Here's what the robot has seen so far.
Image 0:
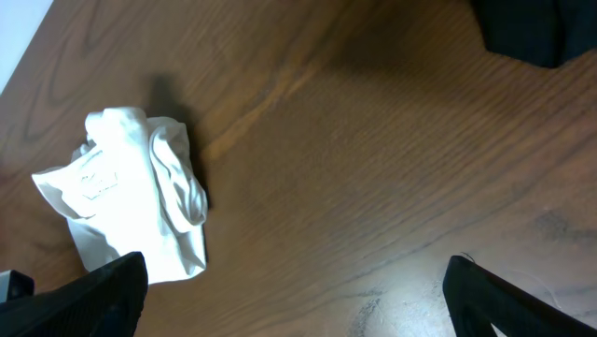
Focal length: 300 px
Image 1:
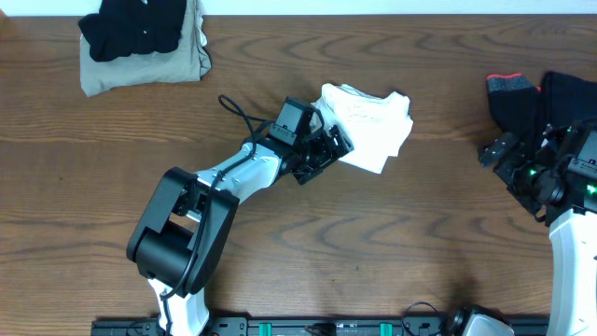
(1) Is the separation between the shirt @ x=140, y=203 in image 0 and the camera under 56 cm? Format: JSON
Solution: {"estimate": true}
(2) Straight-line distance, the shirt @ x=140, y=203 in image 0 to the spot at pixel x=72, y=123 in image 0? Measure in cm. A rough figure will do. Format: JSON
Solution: {"estimate_cm": 24}
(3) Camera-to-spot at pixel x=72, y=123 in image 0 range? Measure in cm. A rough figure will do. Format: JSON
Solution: {"estimate_cm": 41}
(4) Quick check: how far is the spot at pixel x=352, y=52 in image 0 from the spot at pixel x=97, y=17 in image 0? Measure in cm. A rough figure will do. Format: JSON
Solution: {"estimate_cm": 34}
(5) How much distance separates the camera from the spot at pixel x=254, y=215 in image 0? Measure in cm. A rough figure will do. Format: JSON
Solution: {"estimate_cm": 29}
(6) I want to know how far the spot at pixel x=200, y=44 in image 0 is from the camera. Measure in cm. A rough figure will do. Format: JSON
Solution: {"estimate_cm": 31}
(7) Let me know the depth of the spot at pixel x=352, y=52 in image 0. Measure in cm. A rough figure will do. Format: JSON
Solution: {"estimate_cm": 24}
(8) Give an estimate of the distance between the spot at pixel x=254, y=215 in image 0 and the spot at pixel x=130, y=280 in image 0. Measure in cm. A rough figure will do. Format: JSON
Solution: {"estimate_cm": 20}
